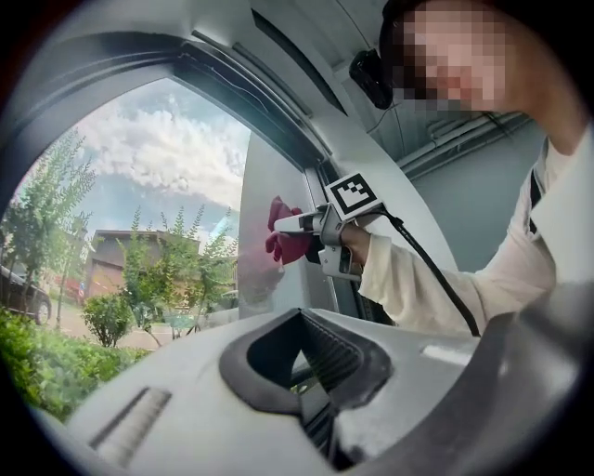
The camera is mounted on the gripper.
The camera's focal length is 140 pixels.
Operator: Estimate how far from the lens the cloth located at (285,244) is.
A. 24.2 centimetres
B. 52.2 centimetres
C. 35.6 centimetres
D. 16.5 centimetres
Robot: A. 24.2 centimetres
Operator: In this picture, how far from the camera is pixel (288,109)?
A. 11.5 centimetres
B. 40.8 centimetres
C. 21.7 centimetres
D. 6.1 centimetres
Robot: B. 40.8 centimetres
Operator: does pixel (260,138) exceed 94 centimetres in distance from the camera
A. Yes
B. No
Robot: B. No
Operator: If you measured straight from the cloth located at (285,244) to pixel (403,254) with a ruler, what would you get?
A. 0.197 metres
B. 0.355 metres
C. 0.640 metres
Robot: A. 0.197 metres
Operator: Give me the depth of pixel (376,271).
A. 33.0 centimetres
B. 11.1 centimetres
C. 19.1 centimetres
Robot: C. 19.1 centimetres
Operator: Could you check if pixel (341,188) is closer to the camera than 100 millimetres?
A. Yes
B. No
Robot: B. No
